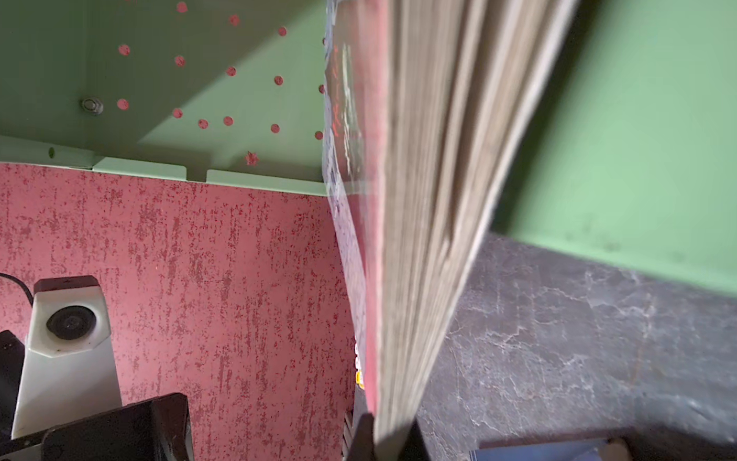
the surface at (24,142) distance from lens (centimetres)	15.4
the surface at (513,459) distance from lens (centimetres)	21.7
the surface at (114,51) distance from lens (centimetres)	21.7
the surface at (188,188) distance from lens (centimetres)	57.0
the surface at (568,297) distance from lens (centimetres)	19.8
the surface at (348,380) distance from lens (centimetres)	66.2
